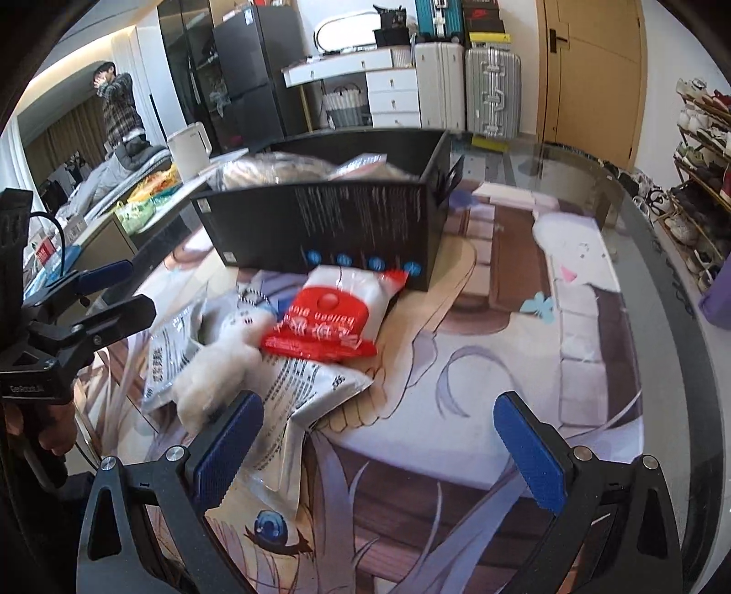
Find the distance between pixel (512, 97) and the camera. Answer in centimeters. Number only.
114.6

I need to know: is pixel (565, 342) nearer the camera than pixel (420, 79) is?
yes

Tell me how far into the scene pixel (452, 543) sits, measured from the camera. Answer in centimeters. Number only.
8.4

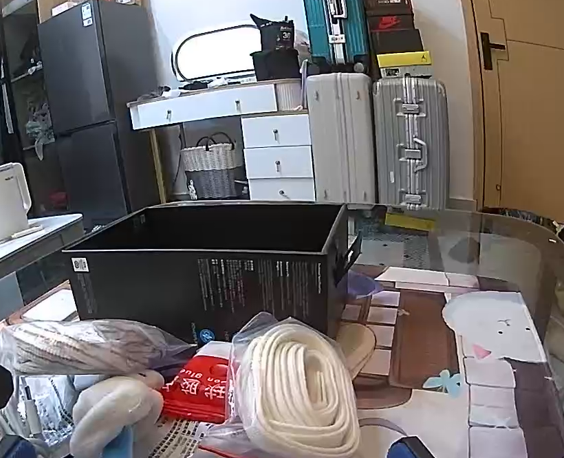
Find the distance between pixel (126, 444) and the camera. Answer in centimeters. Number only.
14.0

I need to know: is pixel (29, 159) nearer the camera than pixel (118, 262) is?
no

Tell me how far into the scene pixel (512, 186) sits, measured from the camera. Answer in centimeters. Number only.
221.5

